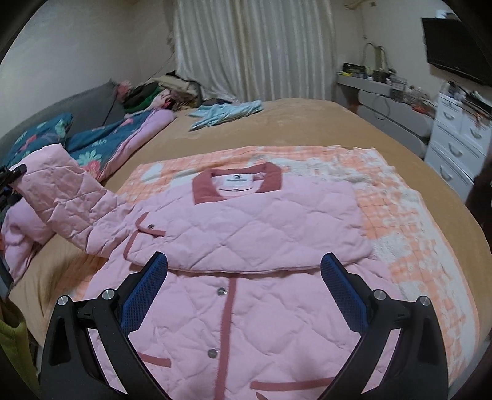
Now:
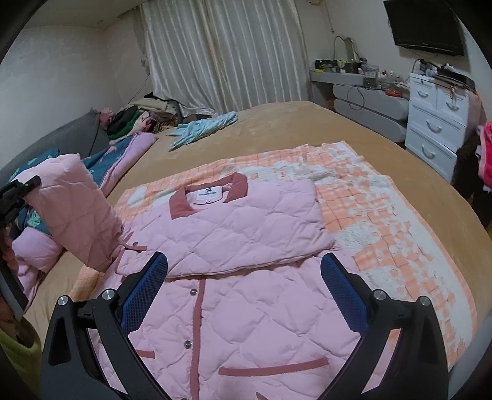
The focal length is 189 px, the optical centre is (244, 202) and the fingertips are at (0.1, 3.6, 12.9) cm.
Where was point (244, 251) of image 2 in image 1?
[284, 250]
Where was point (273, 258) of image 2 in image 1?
[317, 262]
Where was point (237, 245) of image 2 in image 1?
[277, 242]
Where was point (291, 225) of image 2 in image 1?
[336, 227]
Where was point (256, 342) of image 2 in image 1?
[294, 354]
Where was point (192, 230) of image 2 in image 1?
[223, 219]
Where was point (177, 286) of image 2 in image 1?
[201, 284]
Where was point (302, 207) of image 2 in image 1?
[346, 210]
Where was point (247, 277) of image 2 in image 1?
[286, 280]
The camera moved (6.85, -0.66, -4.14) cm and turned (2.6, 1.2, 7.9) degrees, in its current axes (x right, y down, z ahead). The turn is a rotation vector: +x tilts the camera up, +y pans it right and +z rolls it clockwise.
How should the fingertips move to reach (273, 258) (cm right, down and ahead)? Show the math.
Match in image 1: (317, 262)
Lens distortion: too large to triangulate
Depth ~ 30.0 cm
Right of the camera ~ 4.8 cm
Down from the camera ~ 9.3 cm
From the fingertips = (right, down, depth) - fingertips = (4.8, 9.3, 30.0) - (0.1, 3.6, 12.9) = (4.7, 5.7, 17.1) cm
Between the fingers? no
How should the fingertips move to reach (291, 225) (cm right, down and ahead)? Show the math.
Match in image 1: (336, 227)
Lens distortion: too large to triangulate
Depth ~ 33.8 cm
Right of the camera ~ 8.7 cm
Down from the camera ~ 4.3 cm
From the fingertips = (right, down, depth) - fingertips = (8.7, 4.3, 33.8) - (0.1, 3.6, 12.9) = (8.6, 0.7, 20.9) cm
Between the fingers? no
